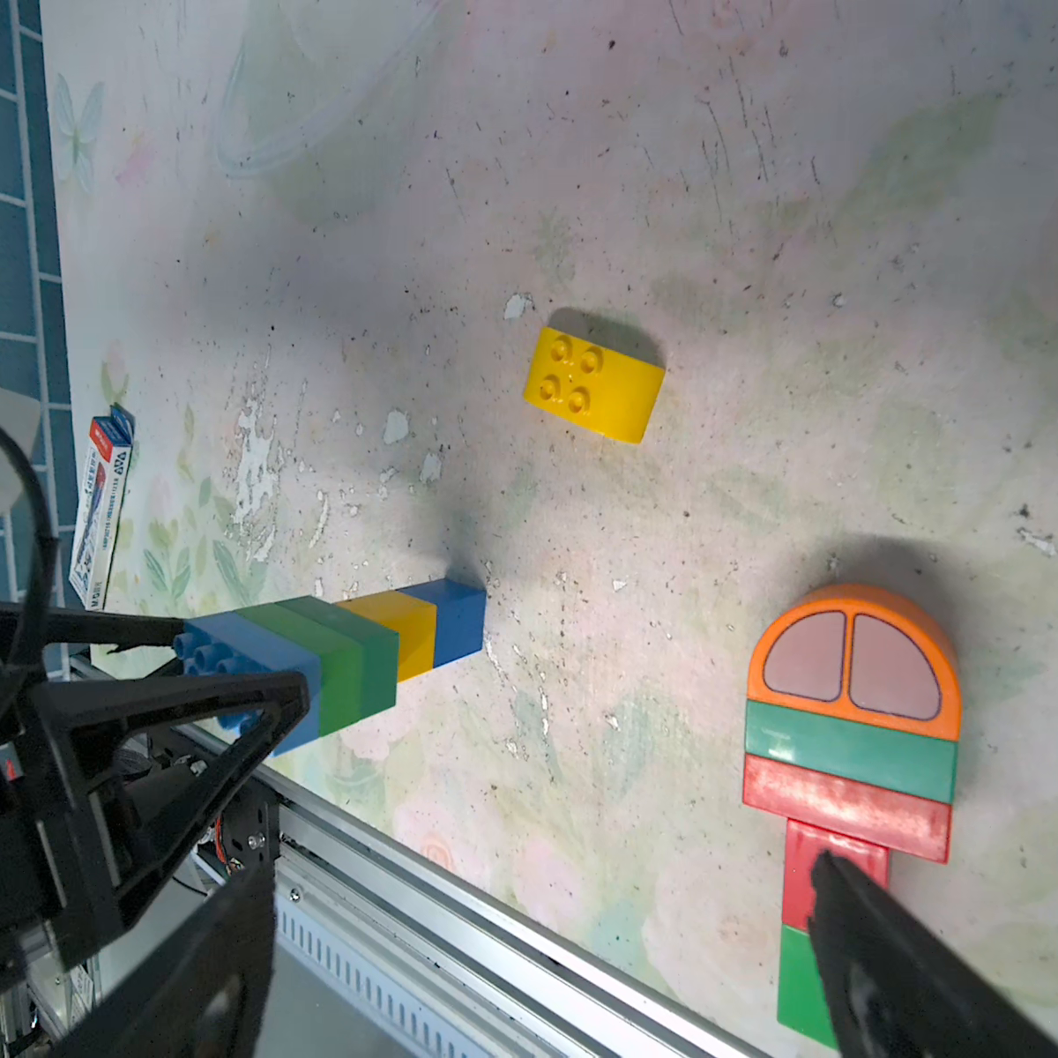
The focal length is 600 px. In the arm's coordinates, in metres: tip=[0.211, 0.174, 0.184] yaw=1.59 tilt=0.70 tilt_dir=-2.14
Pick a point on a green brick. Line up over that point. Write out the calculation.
Green brick: pixel (905, 762)
Where the gripper would land: (761, 672)
Offset right in the picture ≈ 0.043 m
Offset up in the picture ≈ -0.019 m
Picture right, in the arm's axes = (cos(yaw), sin(yaw)) = (cos(1.59), sin(1.59)) = (-0.019, 1.000)
Picture up, in the arm's axes = (-sin(yaw), cos(yaw)) = (-1.000, -0.019)
Move = offset right * picture right + offset up * picture up = 0.043 * (-0.019, 1.000) + (-0.019) * (-1.000, -0.019) = (0.018, 0.043) m
Target = tip + move = (0.211, 0.174) + (0.018, 0.043) = (0.229, 0.217) m
Distance to move = sqrt(0.018^2 + 0.043^2) = 0.047 m
Lined up to begin with (within 0.02 m)? 0.047 >= 0.02, so no
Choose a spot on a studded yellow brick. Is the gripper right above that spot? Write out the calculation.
Studded yellow brick: pixel (593, 387)
Where the gripper would land: (761, 672)
Offset right in the picture ≈ -0.075 m
Offset up in the picture ≈ 0.098 m
Picture right, in the arm's axes = (cos(yaw), sin(yaw)) = (cos(1.59), sin(1.59)) = (-0.019, 1.000)
Picture up, in the arm's axes = (-sin(yaw), cos(yaw)) = (-1.000, -0.019)
Move = offset right * picture right + offset up * picture up = -0.075 * (-0.019, 1.000) + 0.098 * (-1.000, -0.019) = (-0.097, -0.077) m
Target = tip + move = (0.211, 0.174) + (-0.097, -0.077) = (0.114, 0.097) m
Distance to move = sqrt((-0.097)^2 + (-0.077)^2) = 0.124 m
Lined up (within 0.02 m)? 0.124 >= 0.02, so no
